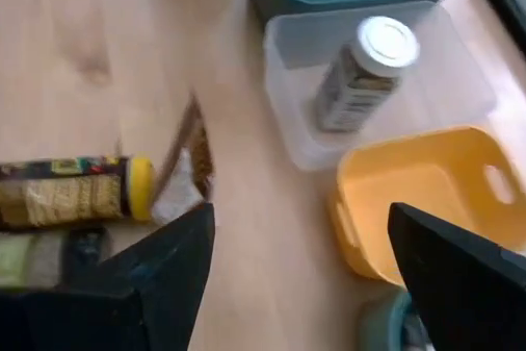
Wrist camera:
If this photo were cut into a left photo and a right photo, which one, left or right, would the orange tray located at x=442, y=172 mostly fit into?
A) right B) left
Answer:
A
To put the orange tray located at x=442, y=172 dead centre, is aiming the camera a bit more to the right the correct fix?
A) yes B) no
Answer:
A
